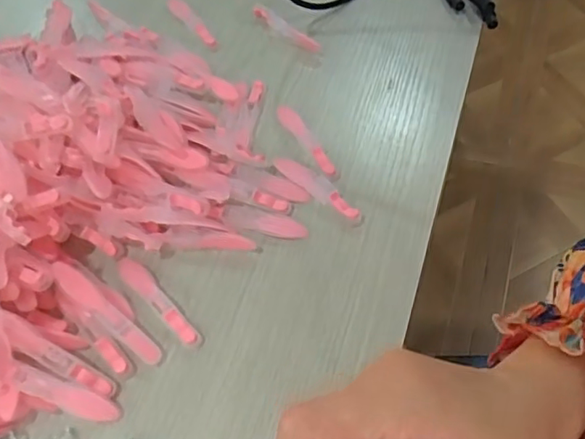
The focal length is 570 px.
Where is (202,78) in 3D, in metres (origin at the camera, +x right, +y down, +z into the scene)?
(-0.063, -0.104, 0.437)

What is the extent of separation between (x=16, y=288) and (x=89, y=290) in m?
0.037

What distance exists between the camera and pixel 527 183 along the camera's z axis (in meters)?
1.226

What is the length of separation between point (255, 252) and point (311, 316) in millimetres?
59

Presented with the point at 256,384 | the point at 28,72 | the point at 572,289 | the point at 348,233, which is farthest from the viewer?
the point at 28,72

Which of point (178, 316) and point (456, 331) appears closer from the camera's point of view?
point (178, 316)

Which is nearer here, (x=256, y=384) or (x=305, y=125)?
(x=256, y=384)

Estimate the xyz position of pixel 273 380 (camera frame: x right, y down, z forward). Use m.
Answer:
(-0.008, 0.091, 0.323)

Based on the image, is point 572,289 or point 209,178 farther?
point 209,178

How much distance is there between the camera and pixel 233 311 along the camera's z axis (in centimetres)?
34.8

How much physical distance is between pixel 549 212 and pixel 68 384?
1105 mm

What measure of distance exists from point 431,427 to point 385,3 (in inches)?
15.18

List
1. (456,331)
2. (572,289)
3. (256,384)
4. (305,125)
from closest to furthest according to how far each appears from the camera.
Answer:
1. (572,289)
2. (256,384)
3. (305,125)
4. (456,331)

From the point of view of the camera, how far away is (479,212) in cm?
118.4

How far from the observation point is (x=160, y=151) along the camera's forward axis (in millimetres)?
394

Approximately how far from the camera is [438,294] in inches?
43.24

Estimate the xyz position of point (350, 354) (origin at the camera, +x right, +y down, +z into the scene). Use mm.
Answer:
(35, 78, 322)

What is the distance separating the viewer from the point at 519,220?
3.856ft

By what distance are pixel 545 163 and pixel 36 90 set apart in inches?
44.59

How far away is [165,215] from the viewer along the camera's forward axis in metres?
0.371

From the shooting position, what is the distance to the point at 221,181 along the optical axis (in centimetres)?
38.4

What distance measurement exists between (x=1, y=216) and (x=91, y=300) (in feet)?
0.210

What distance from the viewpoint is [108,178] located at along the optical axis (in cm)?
38.8
